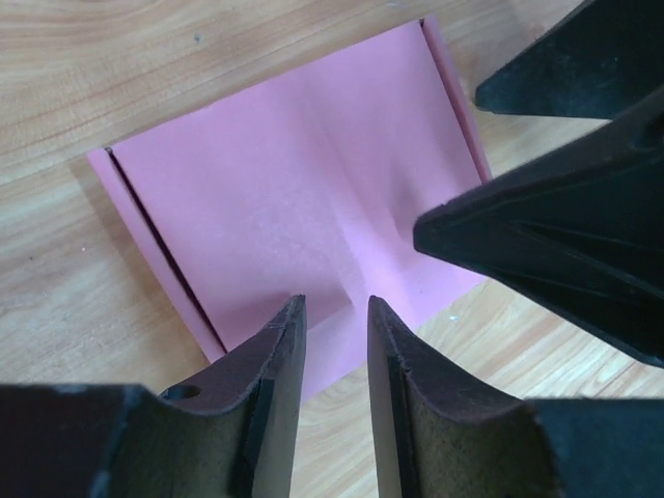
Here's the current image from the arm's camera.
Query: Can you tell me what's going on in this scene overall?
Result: A flat pink item, with narrow strips along two opposite edges, rests at an angle on a light wood-grain surface. Dark gripper fingers come in from the bottom of the view, and more dark, pointed shapes reach in from the right.
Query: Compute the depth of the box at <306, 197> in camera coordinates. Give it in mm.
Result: 152
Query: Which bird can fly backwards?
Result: The hummingbird
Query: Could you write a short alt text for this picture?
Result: A flat pink object with folded edges lies on a wood-grain surface beneath dark gripper fingers.
